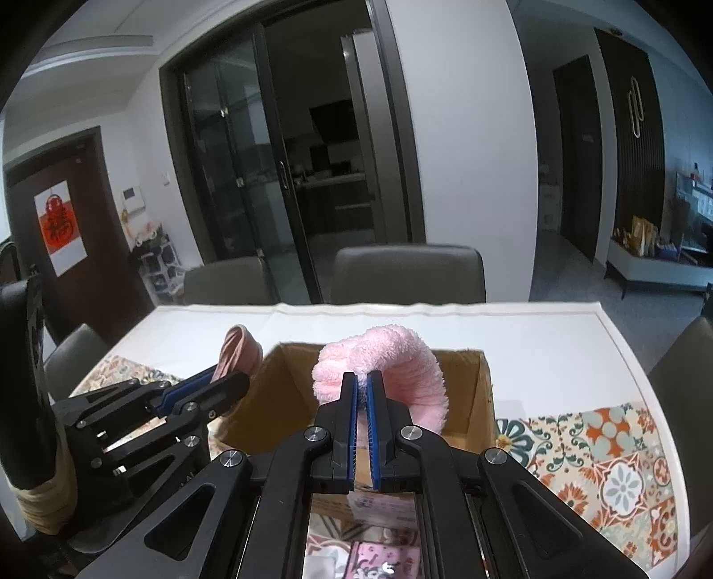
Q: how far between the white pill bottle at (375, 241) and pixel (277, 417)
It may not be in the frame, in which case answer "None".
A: None
Q: Pick the nearer of pixel (342, 429) and pixel (147, 245).
A: pixel (342, 429)
Q: Locate any cloth and estimate the distance from the camera (m). It may not be in the frame, in which case answer "None".
A: (556, 351), 0.392m
Q: What's the camera depth reading for pixel (172, 231)?
A: 1.674m
